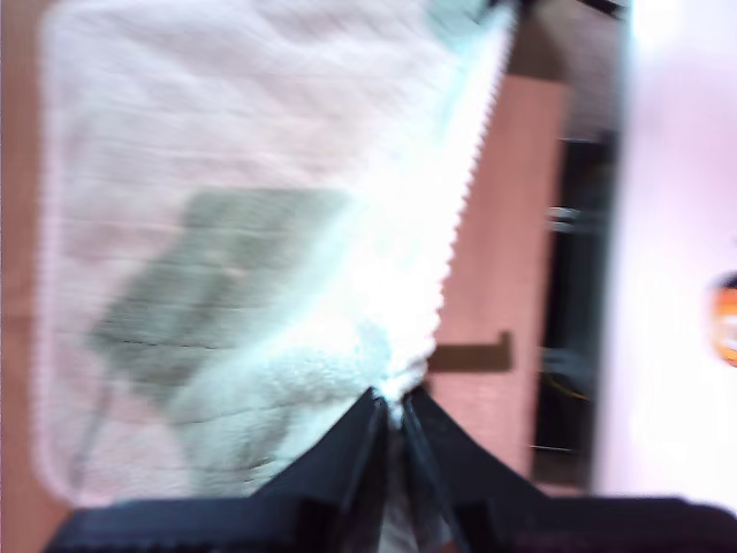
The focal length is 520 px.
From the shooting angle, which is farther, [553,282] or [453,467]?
[553,282]

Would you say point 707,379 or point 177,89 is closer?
point 707,379

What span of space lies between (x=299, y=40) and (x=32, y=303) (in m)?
0.21

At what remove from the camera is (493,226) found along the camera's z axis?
0.27 metres

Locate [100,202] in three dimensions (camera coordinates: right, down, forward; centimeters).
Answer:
(-15.3, -4.5, 29.1)

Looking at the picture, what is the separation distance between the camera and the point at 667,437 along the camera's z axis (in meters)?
0.26

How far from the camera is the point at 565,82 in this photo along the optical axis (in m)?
0.28

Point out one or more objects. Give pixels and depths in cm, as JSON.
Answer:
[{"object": "towel", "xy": [232, 230], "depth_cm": 28.3}]

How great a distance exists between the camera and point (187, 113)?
291 millimetres

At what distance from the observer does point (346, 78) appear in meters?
0.28

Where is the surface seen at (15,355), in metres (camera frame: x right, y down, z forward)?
(-0.199, 0.040, 0.288)

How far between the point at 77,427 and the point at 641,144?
33.2 cm

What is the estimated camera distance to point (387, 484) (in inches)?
4.37

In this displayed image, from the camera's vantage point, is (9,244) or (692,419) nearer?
(692,419)

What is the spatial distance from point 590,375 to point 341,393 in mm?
126

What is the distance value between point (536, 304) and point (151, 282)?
0.20 m

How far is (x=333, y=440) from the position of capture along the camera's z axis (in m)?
0.10

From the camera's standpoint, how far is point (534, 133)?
0.899ft
